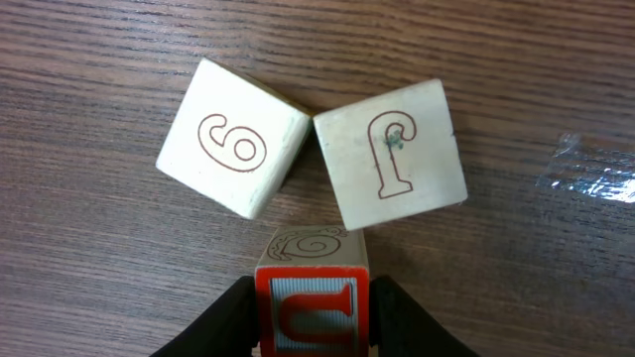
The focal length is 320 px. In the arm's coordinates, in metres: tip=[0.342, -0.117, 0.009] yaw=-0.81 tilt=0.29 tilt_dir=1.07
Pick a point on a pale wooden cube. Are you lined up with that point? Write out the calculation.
Pale wooden cube: pixel (312, 269)
Spot straight below the gripper: (315, 293)
Offset right in the image ≈ 0.000 m
Offset up in the image ≈ 0.014 m
Image right, in the arm's axes = (cos(yaw), sin(yaw)) = (cos(-0.81), sin(-0.81)) = (0.689, -0.724)
Image up, in the arm's axes = (-sin(yaw), cos(yaw)) = (0.724, 0.689)
Move = offset right · image right + offset up · image up = 0.000 · (0.689, -0.724) + 0.014 · (0.724, 0.689) = (0.010, 0.010) m
Goal = tip + move = (0.342, -0.117) + (0.010, 0.010) = (0.352, -0.107) m
Distance to move = √(0.010² + 0.010²) = 0.014 m
Lined up (within 0.02 m)? 0.014 < 0.02, so yes
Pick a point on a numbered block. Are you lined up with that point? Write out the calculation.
Numbered block: pixel (239, 129)
Spot straight below the gripper: (315, 293)
Offset right in the image ≈ -0.018 m
Offset up in the image ≈ 0.048 m
Image right, in the arm's axes = (cos(yaw), sin(yaw)) = (cos(-0.81), sin(-0.81)) = (0.689, -0.724)
Image up, in the arm's axes = (-sin(yaw), cos(yaw)) = (0.724, 0.689)
Move = offset right · image right + offset up · image up = -0.018 · (0.689, -0.724) + 0.048 · (0.724, 0.689) = (0.022, 0.046) m
Goal = tip + move = (0.342, -0.117) + (0.022, 0.046) = (0.364, -0.071) m
Distance to move = √(0.022² + 0.046²) = 0.051 m
Lined up (within 0.02 m)? 0.051 ≥ 0.02, so no
